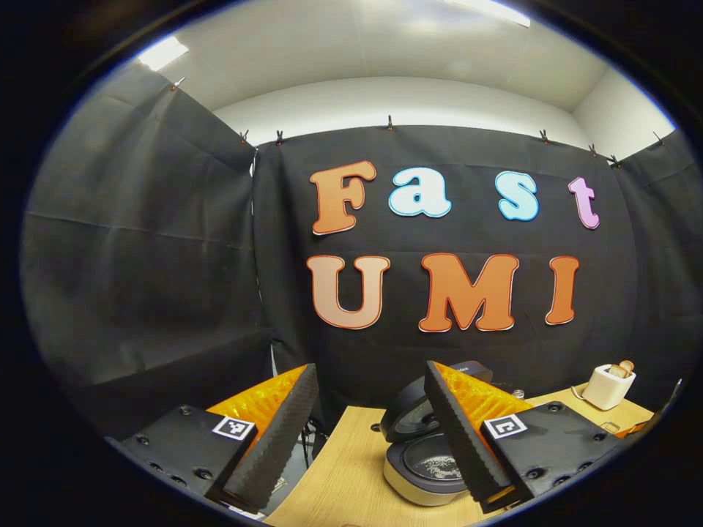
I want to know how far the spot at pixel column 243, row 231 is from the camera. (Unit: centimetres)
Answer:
92.6
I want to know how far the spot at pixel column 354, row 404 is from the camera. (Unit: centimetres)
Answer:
86.8
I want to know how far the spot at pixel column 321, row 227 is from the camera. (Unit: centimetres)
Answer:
90.6
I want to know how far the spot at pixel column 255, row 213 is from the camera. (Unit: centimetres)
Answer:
98.9
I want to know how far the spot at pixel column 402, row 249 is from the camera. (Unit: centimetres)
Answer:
80.1
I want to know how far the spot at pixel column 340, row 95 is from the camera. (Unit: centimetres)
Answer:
98.1
